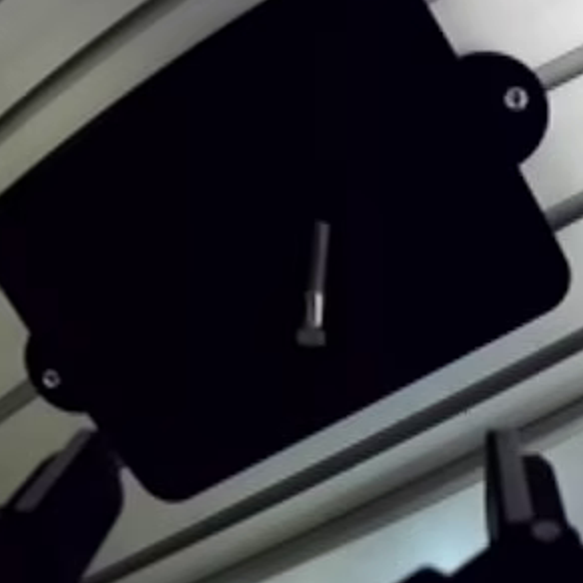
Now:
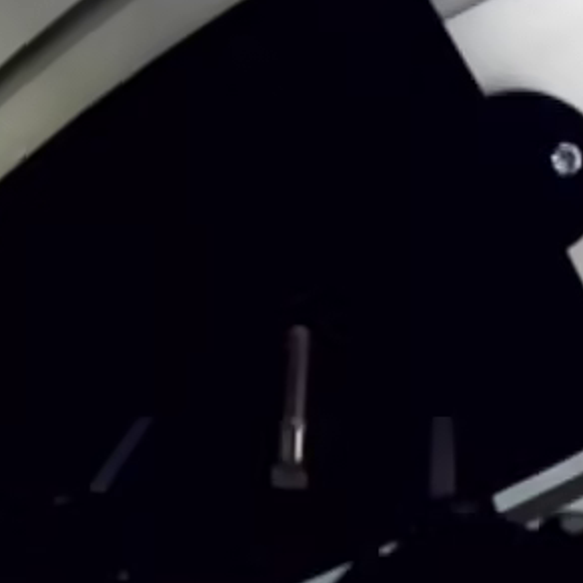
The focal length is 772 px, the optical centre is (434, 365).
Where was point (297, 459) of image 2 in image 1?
[317, 323]
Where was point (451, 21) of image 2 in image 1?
[433, 4]
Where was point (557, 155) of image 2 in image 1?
[509, 96]
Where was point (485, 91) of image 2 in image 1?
[458, 53]
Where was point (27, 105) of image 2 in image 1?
[121, 61]
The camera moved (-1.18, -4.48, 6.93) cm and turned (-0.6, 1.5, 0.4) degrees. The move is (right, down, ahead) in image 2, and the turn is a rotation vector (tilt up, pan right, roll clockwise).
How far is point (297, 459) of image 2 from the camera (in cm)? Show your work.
Same point in image 1: (317, 323)
Lens distortion: small
Corrected for the turn = (317, 323) rotated by (0.6, -1.5, -0.4) degrees = (296, 316)
Shift in y = 316 - 459 = -143 px
Pixels from centre = 316 - 365 = -49 px
Depth = (focal length · move down - pixels from centre · move ahead) / shift = (772 · (-4.48) - (-49) · 6.93) / (-143) = (-3458.56 - (-339.57)) / (-143) = -3118.99 / (-143) = 21.8 cm
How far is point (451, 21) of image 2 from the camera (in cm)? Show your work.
Same point in image 1: (433, 4)
Lens distortion: too large to triangulate
Estimated depth ≈ 18.5 cm
